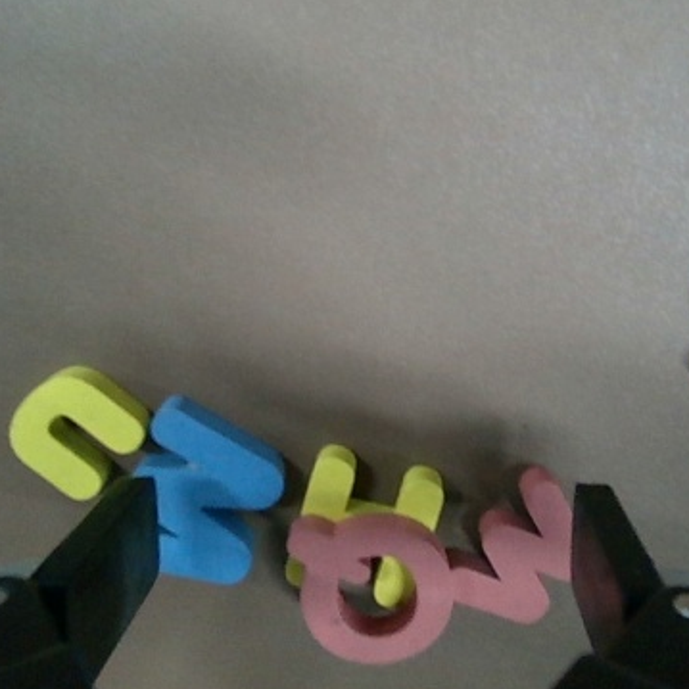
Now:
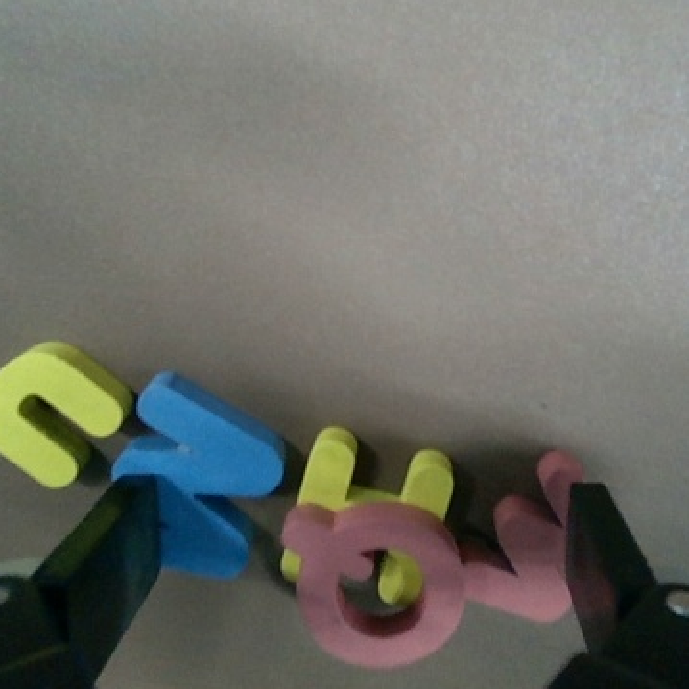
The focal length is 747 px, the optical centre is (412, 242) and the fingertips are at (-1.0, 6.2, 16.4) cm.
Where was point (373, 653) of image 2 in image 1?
[369, 651]
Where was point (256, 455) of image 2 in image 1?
[258, 472]
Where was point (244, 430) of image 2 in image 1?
[248, 449]
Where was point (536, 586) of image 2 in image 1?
[518, 590]
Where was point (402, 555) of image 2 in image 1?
[396, 561]
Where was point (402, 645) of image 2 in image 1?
[395, 644]
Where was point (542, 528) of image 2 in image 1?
[523, 538]
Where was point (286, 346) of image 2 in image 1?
[287, 369]
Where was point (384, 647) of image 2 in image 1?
[380, 646]
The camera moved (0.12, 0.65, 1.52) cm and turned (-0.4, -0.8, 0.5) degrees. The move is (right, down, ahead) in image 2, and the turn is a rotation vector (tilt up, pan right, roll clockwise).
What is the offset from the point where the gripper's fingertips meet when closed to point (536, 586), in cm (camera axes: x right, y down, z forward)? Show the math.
Match in image 1: (518, 590)
Lens distortion: small
Without the rotation = (518, 590) rotated by (0.4, 0.8, -0.5) degrees = (531, 583)
Shift in x = 531 - 536 = -5 px, too small to triangulate
Estimated depth ≈ 15.1 cm
Right of the camera = (x - centre x) * depth / focal length = (536 - 412) * 15.1 / 747 = 2.5 cm
Down from the camera = (y - centre y) * depth / focal length = (586 - 242) * 15.1 / 747 = 7.0 cm
Offset = (right, down, depth) - fingertips = (2.5, 7.0, 15.1) - (-1.0, 6.2, 16.4) = (3.5, 0.8, -1.3) cm
Between the fingers? maybe
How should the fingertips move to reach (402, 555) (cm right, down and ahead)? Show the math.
Match in image 1: (396, 561)
Lens distortion: small
Without the rotation = (396, 561) rotated by (0.4, 0.8, -0.5) degrees = (409, 555)
Shift in x = 409 - 402 = 7 px, too small to triangulate
Estimated depth ≈ 14.7 cm
Right of the camera = (x - centre x) * depth / focal length = (402 - 412) * 14.7 / 747 = -0.2 cm
Down from the camera = (y - centre y) * depth / focal length = (555 - 242) * 14.7 / 747 = 6.2 cm
Offset = (right, down, depth) - fingertips = (-0.2, 6.2, 14.7) - (-1.0, 6.2, 16.4) = (0.8, 0.0, -1.7) cm
Between the fingers? yes
